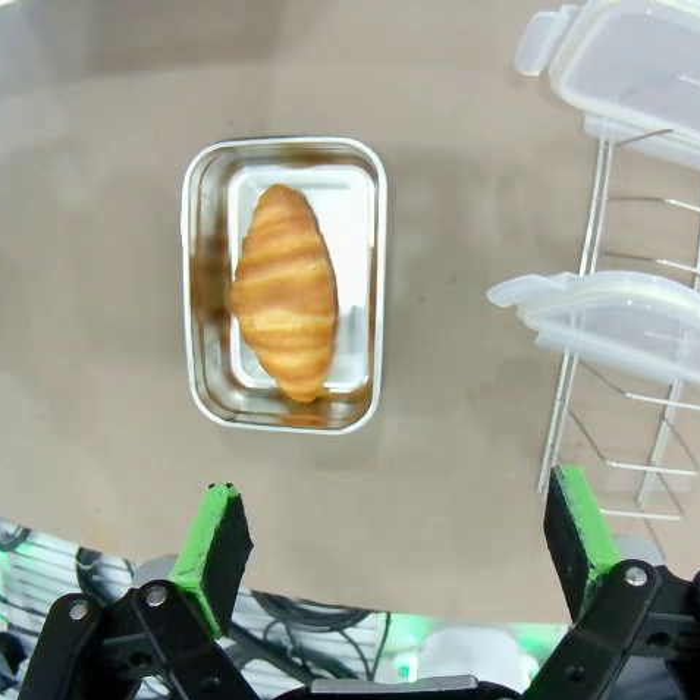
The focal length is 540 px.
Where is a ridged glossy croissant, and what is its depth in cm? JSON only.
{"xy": [283, 294], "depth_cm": 32.8}
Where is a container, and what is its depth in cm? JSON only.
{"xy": [338, 172], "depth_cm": 35.1}
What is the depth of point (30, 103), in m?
0.345
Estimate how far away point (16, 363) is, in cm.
40.8
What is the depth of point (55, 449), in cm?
42.9
